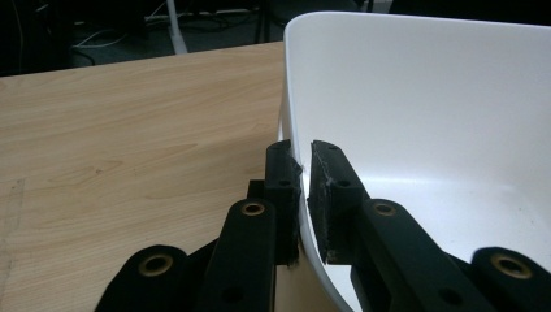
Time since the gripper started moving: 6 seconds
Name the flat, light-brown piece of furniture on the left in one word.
Table

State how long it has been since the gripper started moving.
6 seconds

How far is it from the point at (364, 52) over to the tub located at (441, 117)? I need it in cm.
9.3

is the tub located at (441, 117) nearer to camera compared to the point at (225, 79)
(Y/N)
Y

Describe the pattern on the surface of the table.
The table has a light wood-grain pattern.

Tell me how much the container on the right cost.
I can't tell the container's price from the photo.

